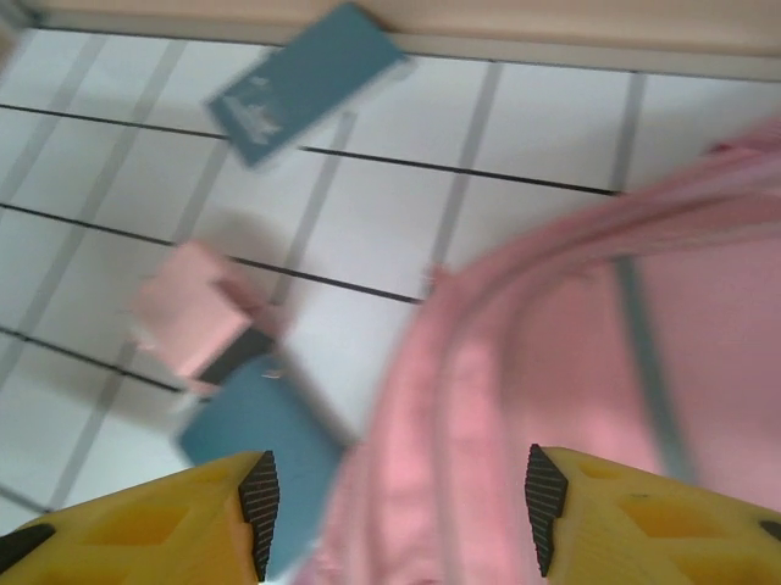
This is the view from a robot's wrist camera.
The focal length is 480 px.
Query: If this photo were rotated 180 degrees, would the bag at column 552, row 352 end up left of centre?
A. no
B. yes
Result: B. yes
Query: If x were measured leftward from the right edge, which of the bag at column 552, row 352 and the image centre would have the higher x, the centre or the object?
A. the centre
B. the object
Result: A. the centre
